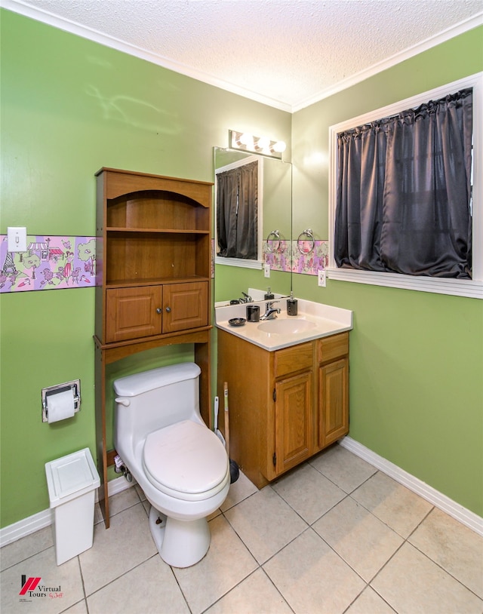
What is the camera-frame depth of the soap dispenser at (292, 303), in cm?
239.8
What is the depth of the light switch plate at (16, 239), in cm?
148.6
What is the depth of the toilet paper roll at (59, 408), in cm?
162.3
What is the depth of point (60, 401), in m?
1.677
